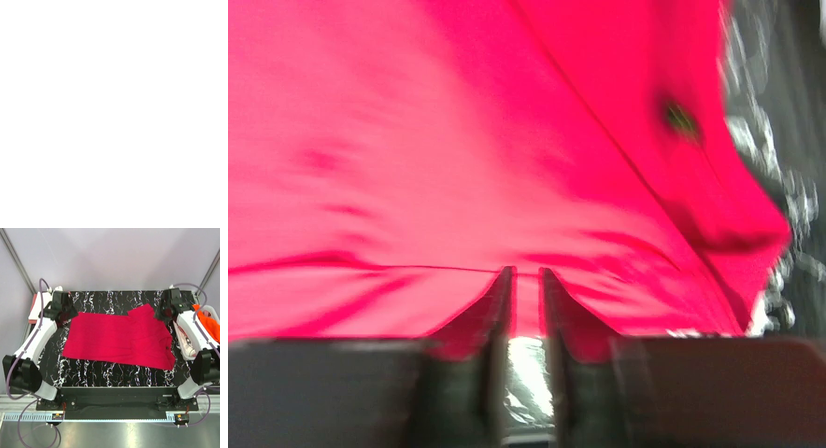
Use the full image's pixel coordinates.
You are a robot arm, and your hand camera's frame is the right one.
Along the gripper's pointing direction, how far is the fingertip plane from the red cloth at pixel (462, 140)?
Approx. 8.3 centimetres.
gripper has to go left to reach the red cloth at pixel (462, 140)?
yes
